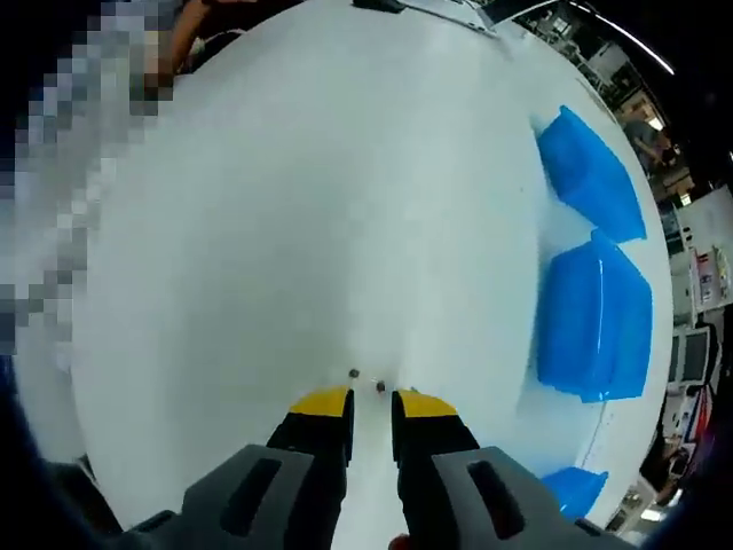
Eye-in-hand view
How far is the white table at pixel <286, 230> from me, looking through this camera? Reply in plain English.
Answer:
Along the camera's viewing axis, the white table at pixel <286, 230> is 140 millimeters out.
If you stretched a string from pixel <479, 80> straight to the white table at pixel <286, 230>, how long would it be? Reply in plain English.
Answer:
The direct distance between pixel <479, 80> and the white table at pixel <286, 230> works out to 307 millimeters.
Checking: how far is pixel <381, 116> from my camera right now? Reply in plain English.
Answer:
The picture puts pixel <381, 116> at a depth of 170 millimeters.
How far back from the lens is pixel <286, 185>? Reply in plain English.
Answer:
From where the picture was taken, pixel <286, 185> is about 145 millimeters away.
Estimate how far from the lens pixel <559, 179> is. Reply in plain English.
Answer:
Seen from the camera, pixel <559, 179> lies at a depth of 183 millimeters.
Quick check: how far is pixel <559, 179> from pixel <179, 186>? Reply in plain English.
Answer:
Straight-line distance, pixel <559, 179> to pixel <179, 186>: 348 millimeters.
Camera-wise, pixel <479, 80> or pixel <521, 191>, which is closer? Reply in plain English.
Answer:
In the comparison between pixel <479, 80> and pixel <521, 191>, the closer to the camera is pixel <521, 191>.
